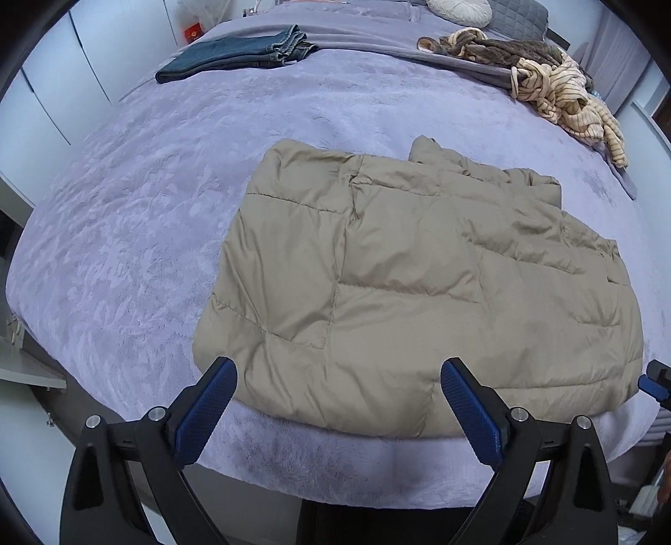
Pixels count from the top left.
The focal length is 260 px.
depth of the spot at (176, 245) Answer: ~266 mm
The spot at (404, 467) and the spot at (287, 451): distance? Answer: ~101 mm
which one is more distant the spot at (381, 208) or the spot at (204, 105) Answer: the spot at (204, 105)
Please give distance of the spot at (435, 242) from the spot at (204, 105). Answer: ~495 mm
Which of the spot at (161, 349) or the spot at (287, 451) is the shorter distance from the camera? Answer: the spot at (287, 451)
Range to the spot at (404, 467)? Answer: ~178 mm
